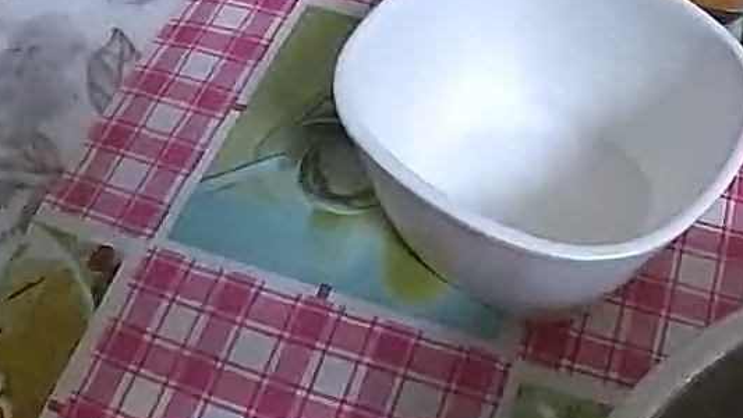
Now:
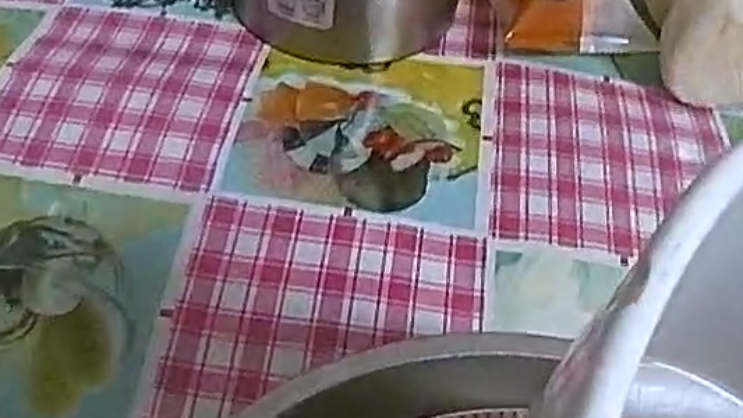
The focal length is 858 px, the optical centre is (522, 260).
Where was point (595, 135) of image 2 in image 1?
out of view
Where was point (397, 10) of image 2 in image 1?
out of view
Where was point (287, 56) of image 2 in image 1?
out of view
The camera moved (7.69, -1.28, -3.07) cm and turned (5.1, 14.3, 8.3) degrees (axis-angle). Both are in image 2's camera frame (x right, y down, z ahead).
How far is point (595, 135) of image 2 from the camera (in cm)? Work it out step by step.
In image 1: out of view, so can't triangulate
Depth ~ 42.2 cm
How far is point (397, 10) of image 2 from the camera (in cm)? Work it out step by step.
In image 1: out of view, so can't triangulate
Depth ~ 40.9 cm
